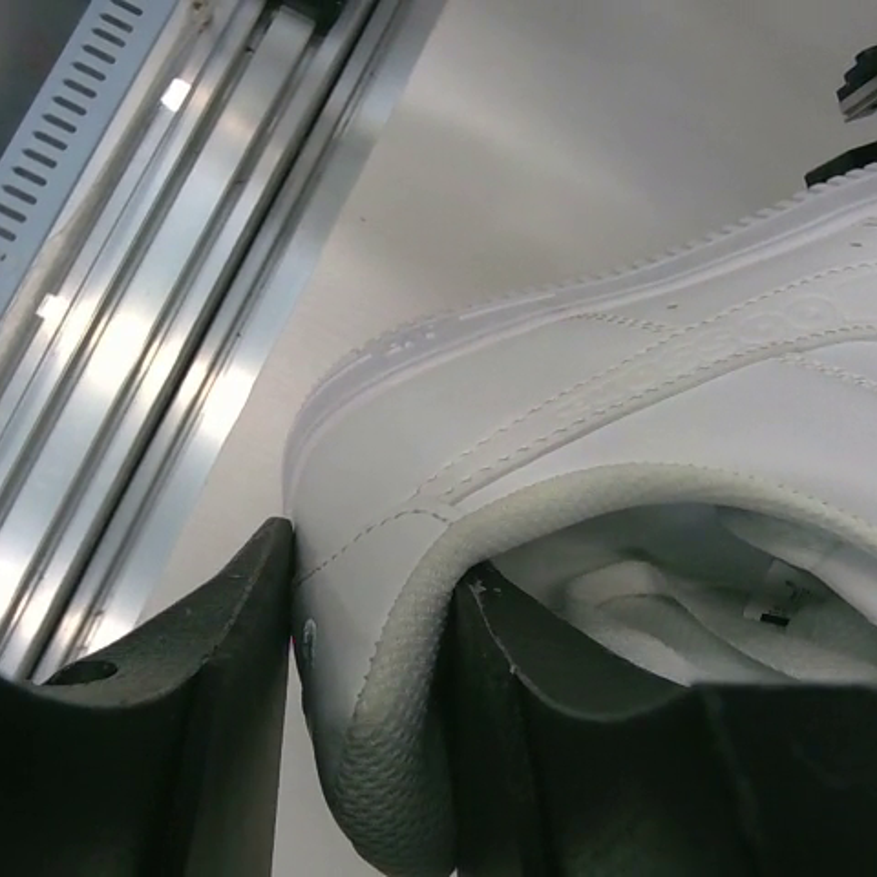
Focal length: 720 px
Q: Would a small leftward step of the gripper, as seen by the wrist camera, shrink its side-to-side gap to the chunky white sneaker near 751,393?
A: no
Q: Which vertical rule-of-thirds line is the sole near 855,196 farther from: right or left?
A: left
